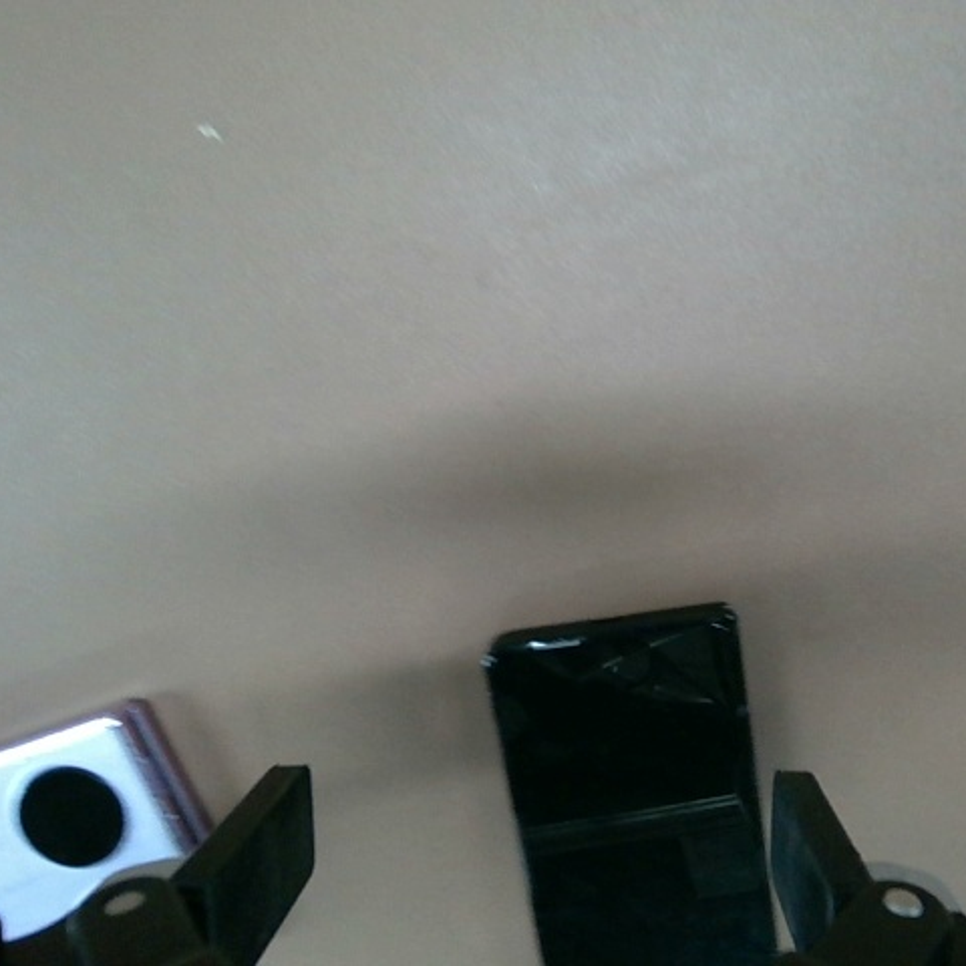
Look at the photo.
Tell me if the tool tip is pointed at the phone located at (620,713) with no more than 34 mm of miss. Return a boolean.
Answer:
true
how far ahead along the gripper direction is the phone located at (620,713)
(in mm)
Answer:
52 mm
